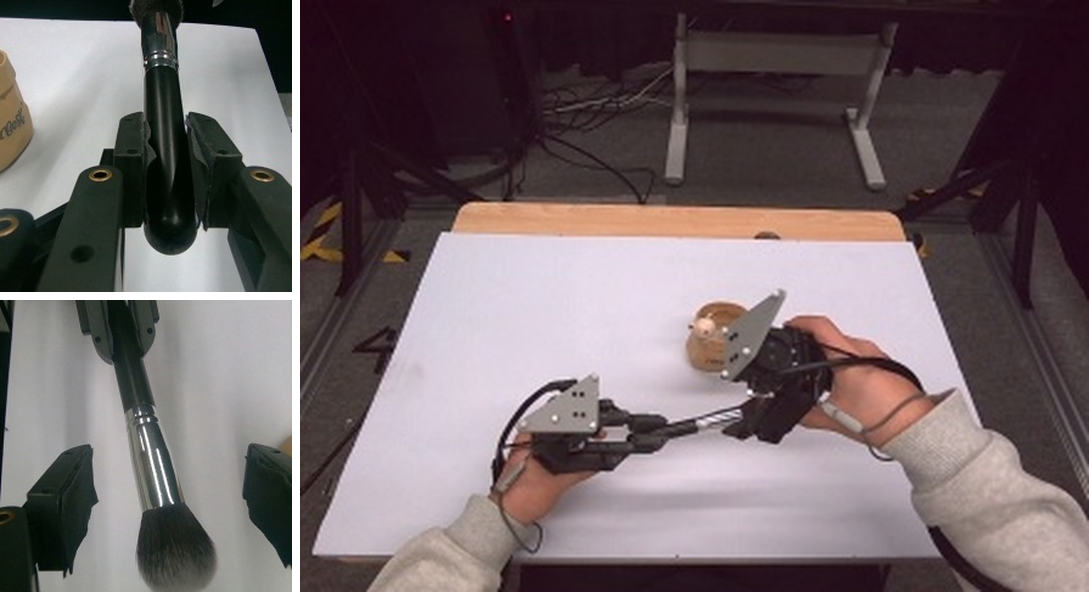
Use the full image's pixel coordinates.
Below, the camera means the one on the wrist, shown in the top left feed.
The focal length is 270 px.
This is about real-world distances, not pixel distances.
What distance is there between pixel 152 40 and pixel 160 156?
0.233ft

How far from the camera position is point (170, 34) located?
14.5cm

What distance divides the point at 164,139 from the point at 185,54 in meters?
0.324

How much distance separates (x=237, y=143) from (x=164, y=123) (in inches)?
6.16

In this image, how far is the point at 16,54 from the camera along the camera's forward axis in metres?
0.405

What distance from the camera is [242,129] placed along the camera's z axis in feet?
0.845

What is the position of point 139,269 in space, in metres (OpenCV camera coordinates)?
(-0.004, 0.075, 0.159)

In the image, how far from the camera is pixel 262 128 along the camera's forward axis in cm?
25.8

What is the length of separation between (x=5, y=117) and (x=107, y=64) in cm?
19.6

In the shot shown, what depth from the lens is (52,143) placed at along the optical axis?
9.76 inches

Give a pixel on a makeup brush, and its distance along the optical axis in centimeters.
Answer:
(163, 110), 11.0 centimeters

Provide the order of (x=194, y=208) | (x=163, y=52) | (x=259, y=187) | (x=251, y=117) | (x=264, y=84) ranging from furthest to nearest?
(x=264, y=84)
(x=251, y=117)
(x=163, y=52)
(x=194, y=208)
(x=259, y=187)

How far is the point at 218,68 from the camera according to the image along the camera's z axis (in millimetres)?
357

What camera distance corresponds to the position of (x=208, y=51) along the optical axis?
399mm

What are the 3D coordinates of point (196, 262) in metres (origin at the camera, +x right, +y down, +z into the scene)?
(0.031, 0.072, 0.162)

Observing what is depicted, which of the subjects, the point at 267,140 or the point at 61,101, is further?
the point at 61,101

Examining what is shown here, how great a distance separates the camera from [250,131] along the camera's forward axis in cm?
25.5

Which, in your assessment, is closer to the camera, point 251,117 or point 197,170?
point 197,170
